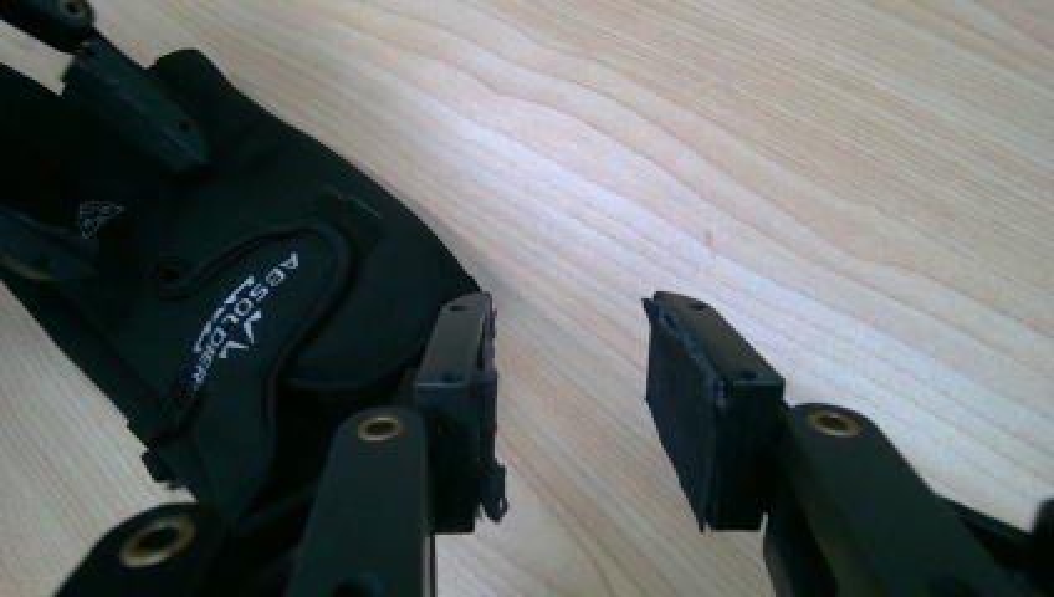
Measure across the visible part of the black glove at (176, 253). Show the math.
True size ≈ 9.8 cm
Opposite edges: (80, 364), (288, 127)
Size in the image = sqrt((288 - 80)^2 + (364 - 127)^2) = 315 px
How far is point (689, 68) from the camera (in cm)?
19.7
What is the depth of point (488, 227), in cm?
18.4
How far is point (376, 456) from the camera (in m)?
0.062
